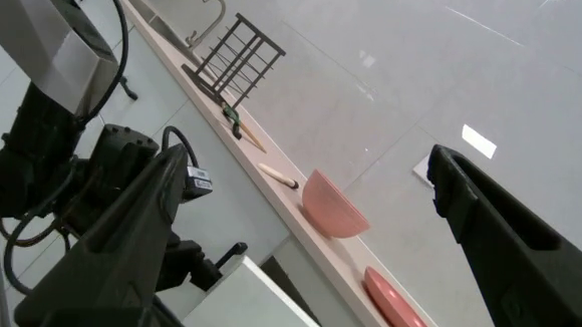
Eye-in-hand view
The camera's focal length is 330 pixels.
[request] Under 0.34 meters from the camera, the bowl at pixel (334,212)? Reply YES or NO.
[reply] NO.
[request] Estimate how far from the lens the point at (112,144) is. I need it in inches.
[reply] 12.5 inches.
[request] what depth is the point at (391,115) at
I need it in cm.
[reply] 117.4 centimeters.
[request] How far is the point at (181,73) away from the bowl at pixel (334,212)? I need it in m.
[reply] 0.498 meters.
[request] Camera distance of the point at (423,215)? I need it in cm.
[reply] 102.4 centimeters.
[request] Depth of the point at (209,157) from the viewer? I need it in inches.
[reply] 25.8 inches.
